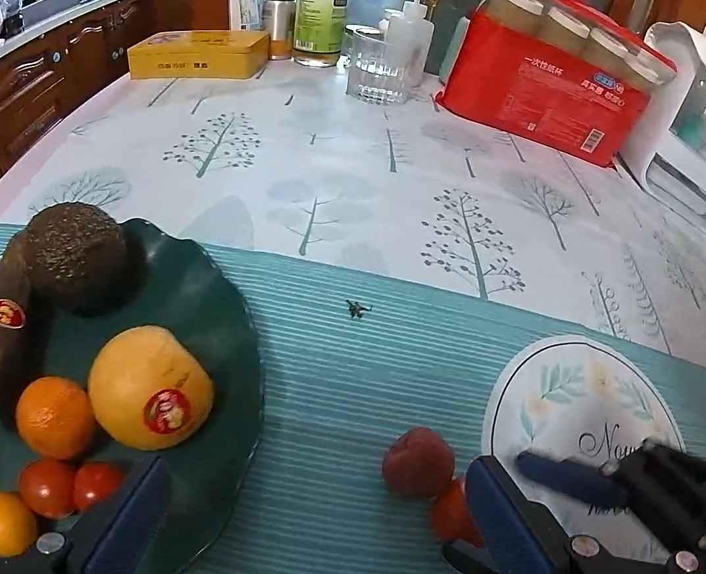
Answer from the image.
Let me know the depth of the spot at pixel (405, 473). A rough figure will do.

0.16 m

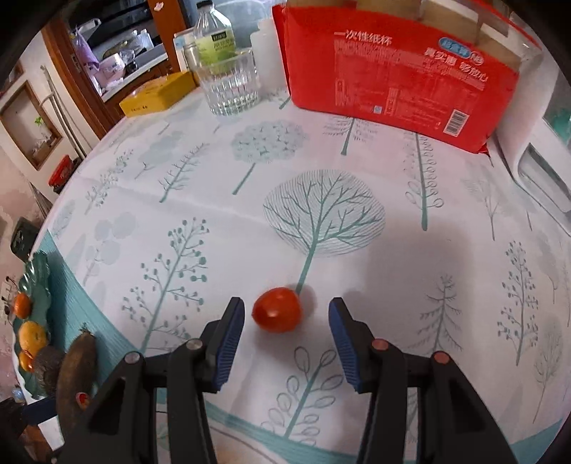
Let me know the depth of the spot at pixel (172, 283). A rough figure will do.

0.16 m

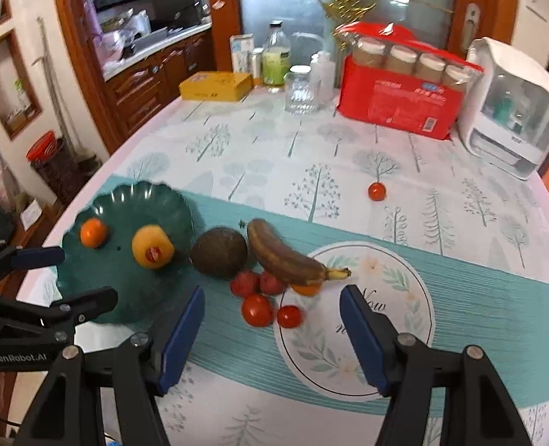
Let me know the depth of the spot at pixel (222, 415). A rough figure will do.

0.21 m

